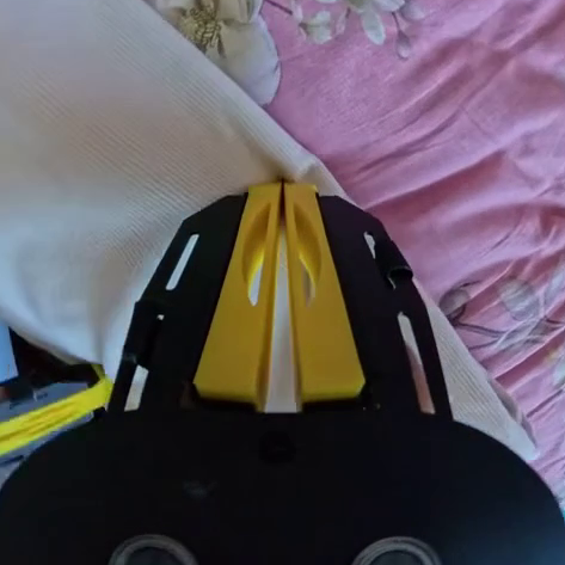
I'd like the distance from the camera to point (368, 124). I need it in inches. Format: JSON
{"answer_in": 6.2}
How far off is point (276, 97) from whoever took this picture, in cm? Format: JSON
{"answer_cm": 15.0}
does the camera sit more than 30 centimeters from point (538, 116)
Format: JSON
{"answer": false}
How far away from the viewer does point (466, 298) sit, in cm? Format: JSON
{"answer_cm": 22.7}
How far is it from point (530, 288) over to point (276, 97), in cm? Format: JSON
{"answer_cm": 23.7}
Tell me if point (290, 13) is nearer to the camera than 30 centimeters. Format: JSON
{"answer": true}
